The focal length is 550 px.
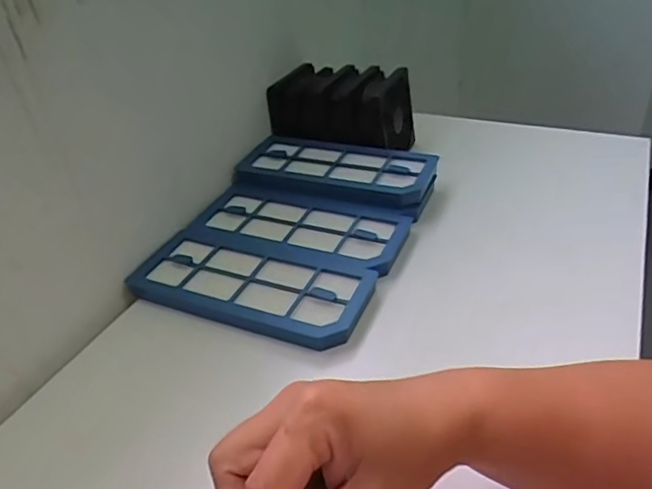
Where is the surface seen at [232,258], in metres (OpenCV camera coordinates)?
(-0.086, 0.012, 0.505)

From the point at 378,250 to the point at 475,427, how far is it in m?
0.266

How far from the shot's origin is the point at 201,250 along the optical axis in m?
0.515

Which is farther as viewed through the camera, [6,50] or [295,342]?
[295,342]

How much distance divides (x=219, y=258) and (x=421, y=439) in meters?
0.316

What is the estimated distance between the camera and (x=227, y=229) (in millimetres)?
556

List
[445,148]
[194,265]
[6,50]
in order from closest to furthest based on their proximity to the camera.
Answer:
[6,50] → [194,265] → [445,148]

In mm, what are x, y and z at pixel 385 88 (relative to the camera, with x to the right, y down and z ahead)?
(67, -176, 612)

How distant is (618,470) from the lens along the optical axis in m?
0.261

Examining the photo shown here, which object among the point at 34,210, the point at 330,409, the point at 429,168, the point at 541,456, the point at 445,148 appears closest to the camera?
the point at 330,409

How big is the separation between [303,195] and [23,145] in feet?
0.879

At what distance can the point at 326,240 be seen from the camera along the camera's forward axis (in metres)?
0.510

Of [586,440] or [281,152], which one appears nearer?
[586,440]

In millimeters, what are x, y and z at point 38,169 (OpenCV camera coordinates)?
(-204, -53, 386)

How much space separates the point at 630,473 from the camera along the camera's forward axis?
0.261 metres

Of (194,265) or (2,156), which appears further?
(194,265)

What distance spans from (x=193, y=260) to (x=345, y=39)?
414 millimetres

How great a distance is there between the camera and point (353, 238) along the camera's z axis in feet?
1.673

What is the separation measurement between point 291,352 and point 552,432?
217mm

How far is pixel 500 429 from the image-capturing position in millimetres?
252

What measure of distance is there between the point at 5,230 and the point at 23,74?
0.105 metres

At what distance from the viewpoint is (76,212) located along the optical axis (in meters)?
0.427

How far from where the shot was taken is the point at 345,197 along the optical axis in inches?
21.70
